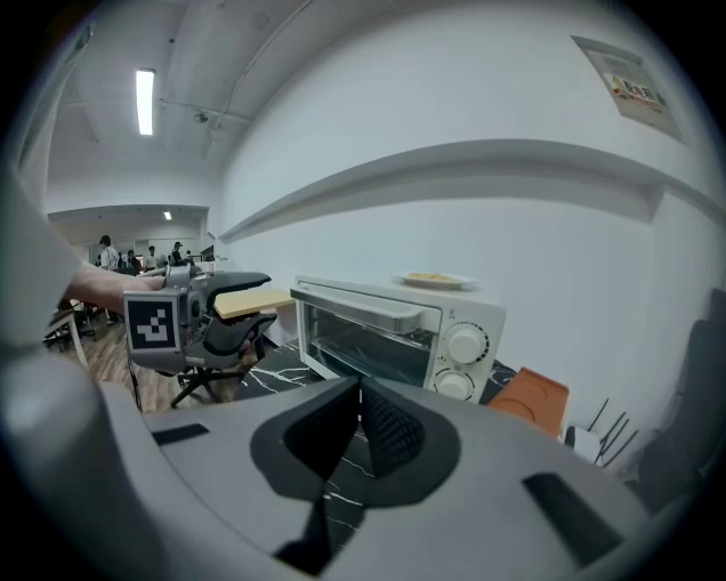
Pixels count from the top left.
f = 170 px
Which would the camera see as farther away: the oven at column 396, row 331 or the spot at column 256, row 242? The spot at column 256, row 242
what depth is the spot at column 272, row 292 at
Roughly is fine. 1422 mm
I'd like the distance from the camera to the spot at column 308, row 148. Roughly is fine. 945 mm
